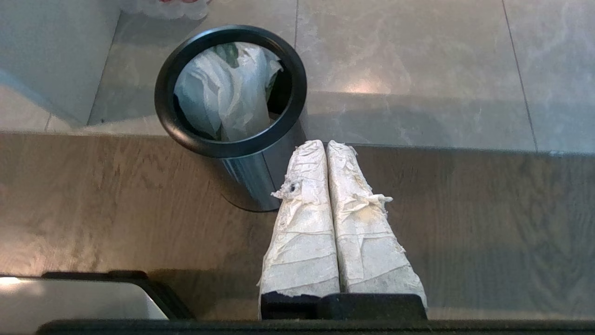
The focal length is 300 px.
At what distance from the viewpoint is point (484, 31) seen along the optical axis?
872 millimetres

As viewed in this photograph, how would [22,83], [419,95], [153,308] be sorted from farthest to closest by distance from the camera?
[419,95], [22,83], [153,308]

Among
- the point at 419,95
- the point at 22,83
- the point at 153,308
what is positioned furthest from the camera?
the point at 419,95

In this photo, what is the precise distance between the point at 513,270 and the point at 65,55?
3.697ft

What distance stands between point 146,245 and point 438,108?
0.789m

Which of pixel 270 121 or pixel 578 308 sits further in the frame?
pixel 578 308

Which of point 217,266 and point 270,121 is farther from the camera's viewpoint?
point 217,266

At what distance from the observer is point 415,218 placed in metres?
0.696

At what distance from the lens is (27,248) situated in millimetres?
656

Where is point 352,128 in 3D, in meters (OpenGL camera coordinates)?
(0.138, 0.104, -0.760)

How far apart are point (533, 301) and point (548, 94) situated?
544 millimetres

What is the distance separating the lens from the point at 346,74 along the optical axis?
807mm

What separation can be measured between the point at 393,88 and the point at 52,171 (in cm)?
87.7

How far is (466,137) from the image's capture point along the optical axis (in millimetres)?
762

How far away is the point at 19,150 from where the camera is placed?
728 millimetres

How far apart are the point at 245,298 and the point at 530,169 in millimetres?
753

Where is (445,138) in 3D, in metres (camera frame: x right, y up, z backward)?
(0.374, 0.078, -0.759)

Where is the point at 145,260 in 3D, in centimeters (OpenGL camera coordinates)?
(-33.2, -20.0, -65.0)

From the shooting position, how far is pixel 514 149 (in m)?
0.757

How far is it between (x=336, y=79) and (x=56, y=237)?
766 mm

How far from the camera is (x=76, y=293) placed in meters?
0.426

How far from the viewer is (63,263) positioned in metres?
0.648

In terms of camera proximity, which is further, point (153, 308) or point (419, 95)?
point (419, 95)
